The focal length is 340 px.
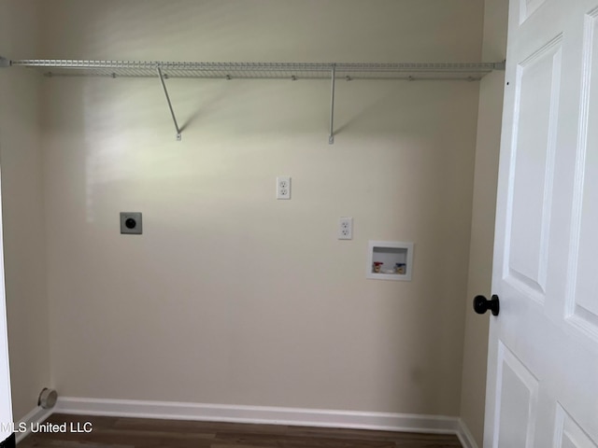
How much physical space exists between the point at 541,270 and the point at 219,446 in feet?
5.54

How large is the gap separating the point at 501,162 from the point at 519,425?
28.8 inches

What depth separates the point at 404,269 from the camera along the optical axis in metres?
1.81

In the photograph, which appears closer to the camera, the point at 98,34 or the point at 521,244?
the point at 521,244

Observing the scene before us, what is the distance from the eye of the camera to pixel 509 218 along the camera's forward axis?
99 cm

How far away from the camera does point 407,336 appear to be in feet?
6.01

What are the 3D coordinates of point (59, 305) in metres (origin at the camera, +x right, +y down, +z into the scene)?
(-1.35, 0.46, 1.91)

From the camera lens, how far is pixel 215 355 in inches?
74.8

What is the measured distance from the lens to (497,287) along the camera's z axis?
1.04m

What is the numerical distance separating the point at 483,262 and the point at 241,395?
4.81ft

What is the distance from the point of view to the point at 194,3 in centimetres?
175

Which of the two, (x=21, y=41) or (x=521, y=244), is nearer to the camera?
(x=521, y=244)

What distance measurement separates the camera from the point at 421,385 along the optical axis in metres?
1.85

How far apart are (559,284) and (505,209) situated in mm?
316

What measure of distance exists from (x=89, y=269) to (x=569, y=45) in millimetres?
2189

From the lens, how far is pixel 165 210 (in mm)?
1837

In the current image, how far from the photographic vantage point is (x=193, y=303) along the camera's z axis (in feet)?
6.18

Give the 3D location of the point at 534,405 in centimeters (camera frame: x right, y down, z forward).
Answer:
(57, 44, 82)

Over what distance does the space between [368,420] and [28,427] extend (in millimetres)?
1811

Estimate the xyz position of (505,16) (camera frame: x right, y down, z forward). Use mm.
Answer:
(895, -903, 1474)

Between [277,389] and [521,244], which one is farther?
[277,389]
